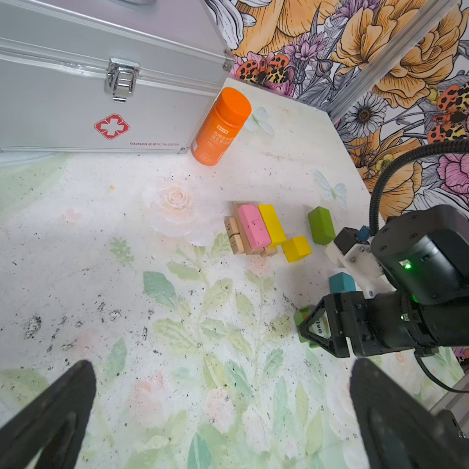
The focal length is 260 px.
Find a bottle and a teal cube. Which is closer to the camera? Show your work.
Bottle: pixel (227, 116), depth ≈ 37.0 cm
Teal cube: pixel (342, 284), depth ≈ 44.2 cm
Depths: 37.0 < 44.2
Closer: bottle
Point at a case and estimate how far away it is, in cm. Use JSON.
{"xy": [86, 75], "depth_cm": 25.8}
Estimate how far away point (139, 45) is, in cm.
25.4
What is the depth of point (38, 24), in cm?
20.8
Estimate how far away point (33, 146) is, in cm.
30.4
